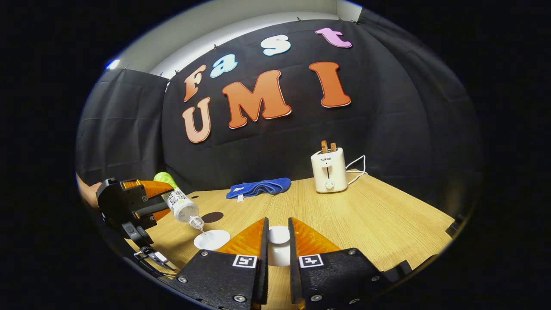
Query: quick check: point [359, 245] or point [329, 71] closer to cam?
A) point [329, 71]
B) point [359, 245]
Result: B) point [359, 245]
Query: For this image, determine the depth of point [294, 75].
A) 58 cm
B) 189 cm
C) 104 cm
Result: A) 58 cm
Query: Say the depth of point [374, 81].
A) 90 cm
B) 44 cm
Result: B) 44 cm
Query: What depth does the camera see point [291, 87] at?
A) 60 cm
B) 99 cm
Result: A) 60 cm
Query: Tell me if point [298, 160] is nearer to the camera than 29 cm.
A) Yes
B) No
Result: B) No
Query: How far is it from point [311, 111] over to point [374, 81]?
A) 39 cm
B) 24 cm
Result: A) 39 cm
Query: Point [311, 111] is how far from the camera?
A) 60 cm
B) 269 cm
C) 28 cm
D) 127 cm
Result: A) 60 cm
